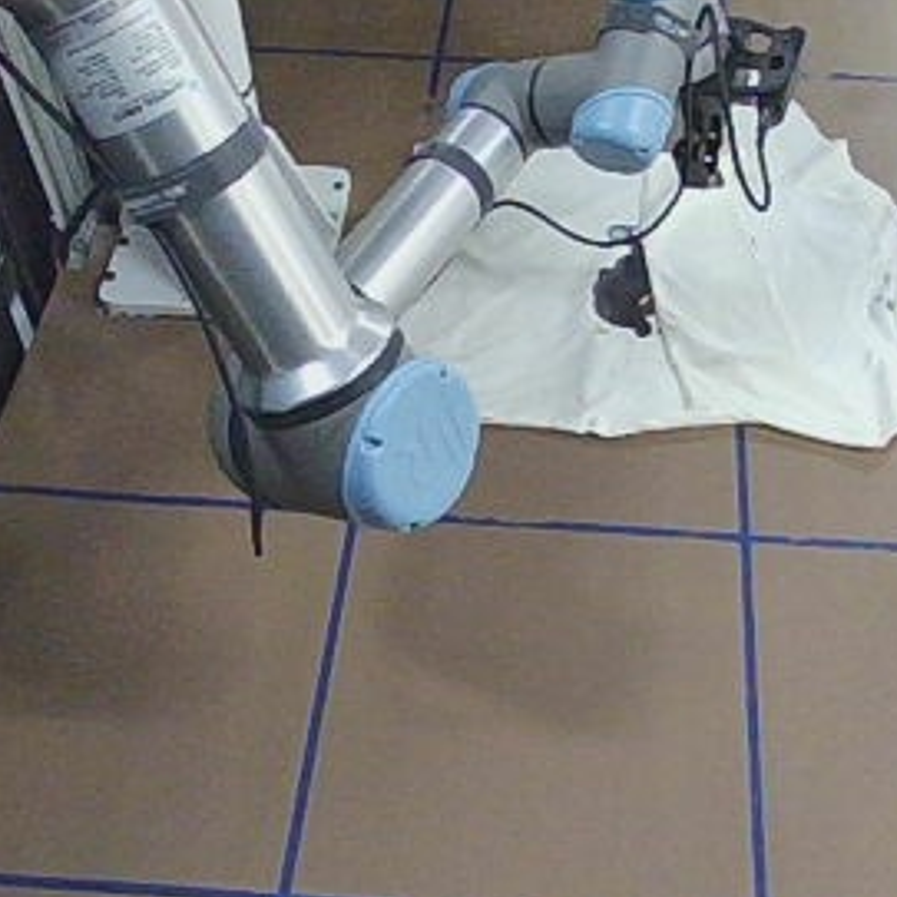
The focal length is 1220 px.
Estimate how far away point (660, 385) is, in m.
1.37
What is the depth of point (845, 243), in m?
1.49
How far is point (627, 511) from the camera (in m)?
1.26
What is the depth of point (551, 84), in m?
1.02
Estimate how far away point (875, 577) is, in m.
1.22
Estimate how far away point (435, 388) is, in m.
0.79
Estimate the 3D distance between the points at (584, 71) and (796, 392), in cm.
48.8
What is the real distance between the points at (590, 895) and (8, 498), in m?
0.72
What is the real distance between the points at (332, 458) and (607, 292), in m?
0.74
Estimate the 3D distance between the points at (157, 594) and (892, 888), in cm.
73.1
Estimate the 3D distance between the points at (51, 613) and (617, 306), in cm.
71.0
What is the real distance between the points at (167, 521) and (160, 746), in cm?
25.6
